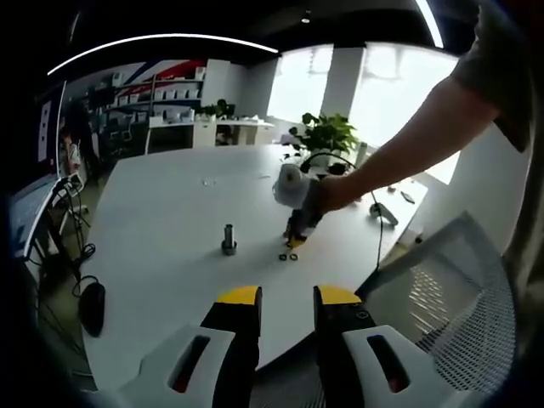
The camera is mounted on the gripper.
Question: Report the depth value at point (238, 167). A rough figure will do. Tell me briefly.
Answer: From where the picture was taken, point (238, 167) is about 0.8 meters away.

Question: At what distance from the camera does point (262, 65) appear? A rough figure will do. Tell me briefly.
Answer: The range from the camera to point (262, 65) is 4.1 meters.

Question: Check if point (269, 309) is closer to camera than point (150, 112). Answer yes or no.
Answer: yes

Question: depth of point (282, 127)
A rough figure will do. Tell me briefly.
Answer: In this image, the depth of point (282, 127) is roughly 3.9 meters.

Question: Guess how far point (189, 115) is from the lens. A rough figure will do. Tell me briefly.
Answer: From where the picture was taken, point (189, 115) is about 2.7 meters away.

